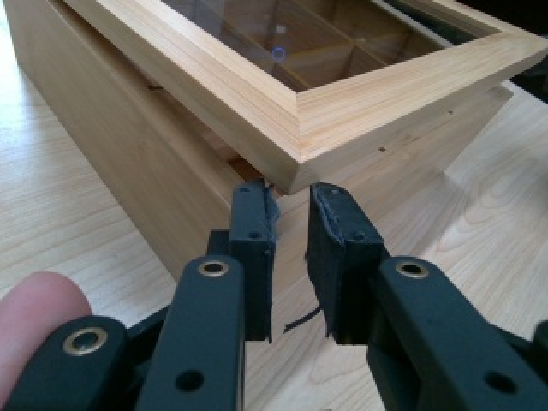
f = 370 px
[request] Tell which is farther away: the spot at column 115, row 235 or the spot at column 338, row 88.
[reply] Looking at the spot at column 115, row 235 and the spot at column 338, row 88, the one further back is the spot at column 115, row 235.
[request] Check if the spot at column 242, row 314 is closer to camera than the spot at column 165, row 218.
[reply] Yep
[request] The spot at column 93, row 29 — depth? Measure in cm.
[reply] The depth of the spot at column 93, row 29 is 16.0 cm.
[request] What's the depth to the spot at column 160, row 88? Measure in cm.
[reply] The camera is separated from the spot at column 160, row 88 by 14.4 cm.
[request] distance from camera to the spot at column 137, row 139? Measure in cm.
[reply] Seen from the camera, the spot at column 137, row 139 lies at a depth of 14.5 cm.
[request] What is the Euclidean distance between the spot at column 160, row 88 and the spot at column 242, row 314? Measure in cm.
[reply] The spot at column 242, row 314 lies at a distance from the spot at column 160, row 88 of about 11.2 cm.
